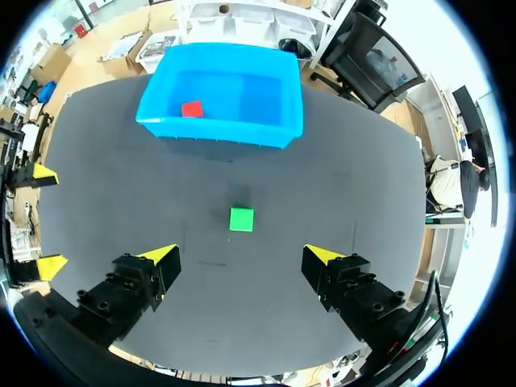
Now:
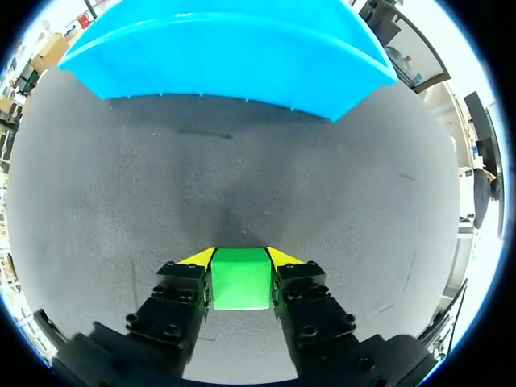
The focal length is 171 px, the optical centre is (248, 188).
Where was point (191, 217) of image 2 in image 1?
[216, 197]
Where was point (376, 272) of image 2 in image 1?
[316, 229]
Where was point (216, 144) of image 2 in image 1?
[226, 165]
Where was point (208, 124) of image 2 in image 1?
[221, 155]
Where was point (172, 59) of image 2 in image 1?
[205, 127]
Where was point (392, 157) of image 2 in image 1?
[324, 163]
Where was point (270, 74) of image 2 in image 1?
[248, 134]
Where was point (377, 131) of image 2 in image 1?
[314, 149]
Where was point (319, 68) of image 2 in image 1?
[268, 132]
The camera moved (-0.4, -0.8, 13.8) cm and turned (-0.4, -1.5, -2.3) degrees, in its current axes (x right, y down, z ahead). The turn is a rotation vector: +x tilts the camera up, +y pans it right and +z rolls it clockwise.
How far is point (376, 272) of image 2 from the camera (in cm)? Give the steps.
Match in image 1: (316, 229)
Lens distortion: too large to triangulate
Depth by eye ≈ 10.5 cm
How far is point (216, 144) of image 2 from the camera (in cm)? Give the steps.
Match in image 1: (226, 165)
Lens distortion: small
Corrected for the turn = (226, 165) rotated by (0.4, 1.5, 2.3) degrees = (231, 163)
Disparity in y = 163 - 144 = 19 px
Pixels from centre = 163 - 188 = -25 px
Depth = (focal length × move down - pixels from centre × move ahead) / disparity = (171 × (-0.8) - (-25) × 13.8) / 19 = (-136.8 - (-345)) / 19 = 208.2 / 19 = 11.0 cm
